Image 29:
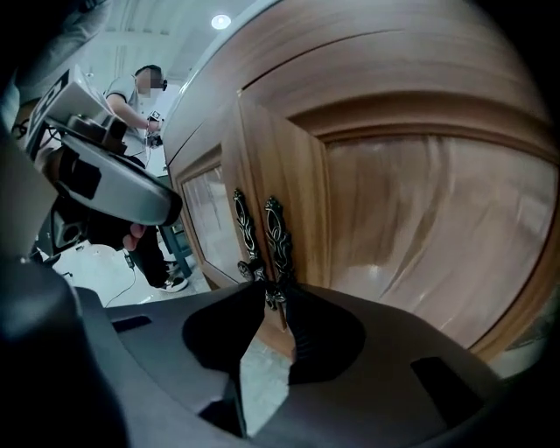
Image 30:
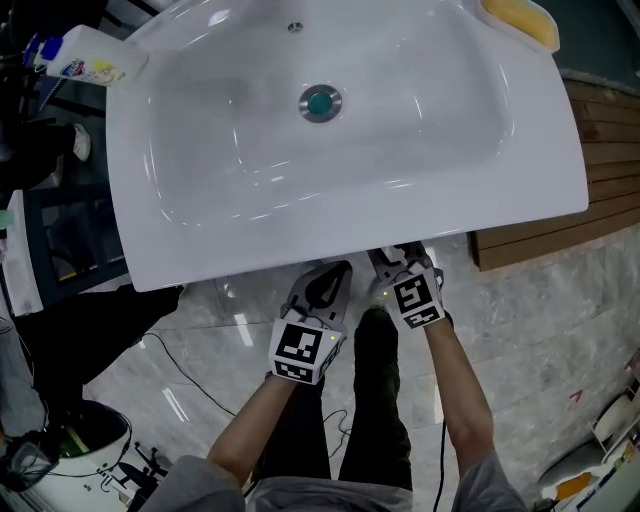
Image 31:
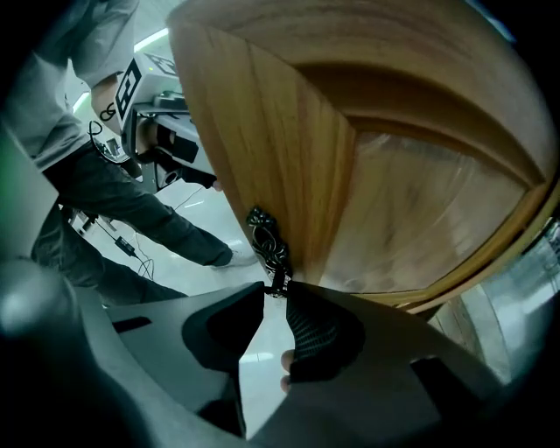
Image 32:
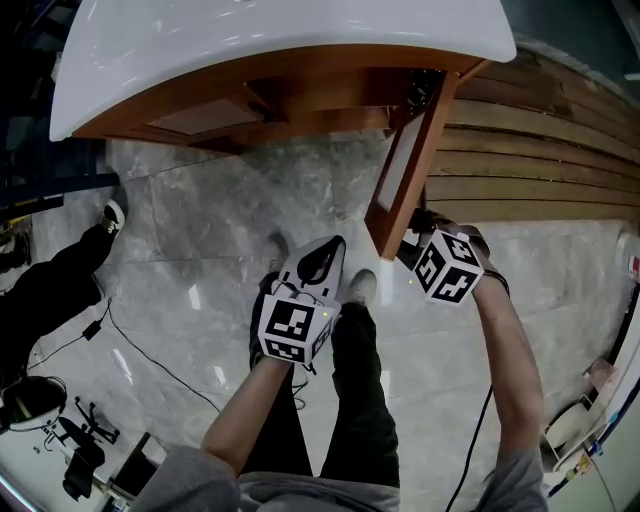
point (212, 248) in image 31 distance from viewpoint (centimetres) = 51.9
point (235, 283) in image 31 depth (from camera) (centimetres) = 59.6
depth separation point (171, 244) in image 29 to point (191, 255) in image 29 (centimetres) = 34.0
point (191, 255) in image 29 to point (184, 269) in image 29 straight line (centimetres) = 32.8
